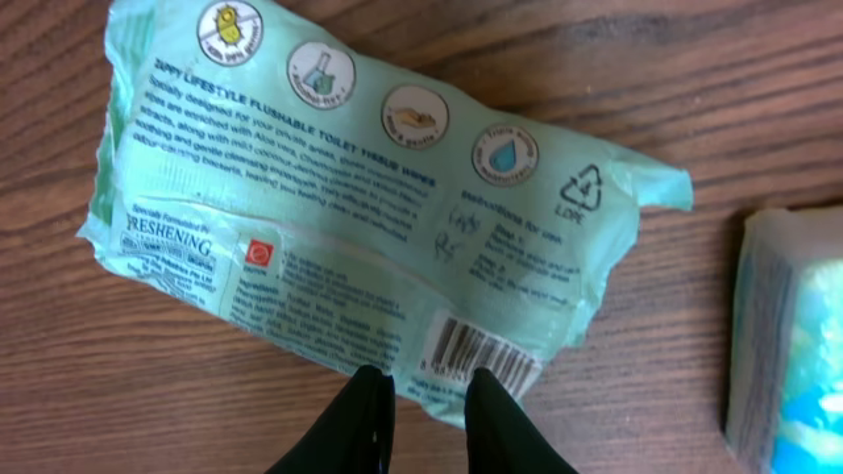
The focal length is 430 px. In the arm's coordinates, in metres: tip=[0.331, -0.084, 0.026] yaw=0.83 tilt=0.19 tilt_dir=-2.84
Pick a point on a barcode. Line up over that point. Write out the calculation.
Barcode: pixel (464, 348)
Where the gripper would land: (428, 353)
Error right in the image ~ 0.009 m
Error up in the image ~ 0.002 m
Image right, in the arm's axes = (cos(yaw), sin(yaw)) = (cos(0.83), sin(0.83)) = (0.675, 0.738)
Image up, in the arm's axes = (-sin(yaw), cos(yaw)) = (-0.738, 0.675)
Move = error right * image right + error up * image up = 0.009 * (0.675, 0.738) + 0.002 * (-0.738, 0.675) = (0.005, 0.008) m
Target = tip + move = (0.331, -0.084) + (0.005, 0.008) = (0.336, -0.076) m
Length of the move = sqrt(0.005**2 + 0.008**2) = 0.009 m
Lined up before moving (within 0.02 m)? 0.009 < 0.02, so yes
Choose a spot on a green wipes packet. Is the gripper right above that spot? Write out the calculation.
Green wipes packet: pixel (393, 224)
Where the gripper would land: (428, 353)
Error right in the image ~ -0.008 m
Error up in the image ~ 0.033 m
Image right, in the arm's axes = (cos(yaw), sin(yaw)) = (cos(0.83), sin(0.83)) = (0.675, 0.738)
Image up, in the arm's axes = (-sin(yaw), cos(yaw)) = (-0.738, 0.675)
Move = error right * image right + error up * image up = -0.008 * (0.675, 0.738) + 0.033 * (-0.738, 0.675) = (-0.030, 0.016) m
Target = tip + move = (0.331, -0.084) + (-0.030, 0.016) = (0.301, -0.068) m
Length of the move = sqrt((-0.030)**2 + 0.016**2) = 0.034 m
Lined up (within 0.02 m)? 0.034 >= 0.02, so no
